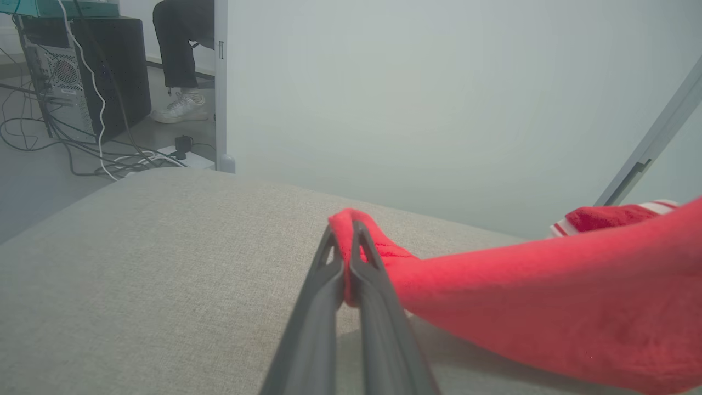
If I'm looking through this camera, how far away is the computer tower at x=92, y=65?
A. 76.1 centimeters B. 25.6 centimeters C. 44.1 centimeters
A
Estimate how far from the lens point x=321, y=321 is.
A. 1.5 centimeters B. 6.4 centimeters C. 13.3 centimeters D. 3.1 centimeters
B
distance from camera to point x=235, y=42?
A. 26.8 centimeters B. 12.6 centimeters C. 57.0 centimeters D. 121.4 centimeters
C
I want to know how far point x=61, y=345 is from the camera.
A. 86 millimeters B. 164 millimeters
B
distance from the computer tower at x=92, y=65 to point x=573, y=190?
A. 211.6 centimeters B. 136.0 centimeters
B
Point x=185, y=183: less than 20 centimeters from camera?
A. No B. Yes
A
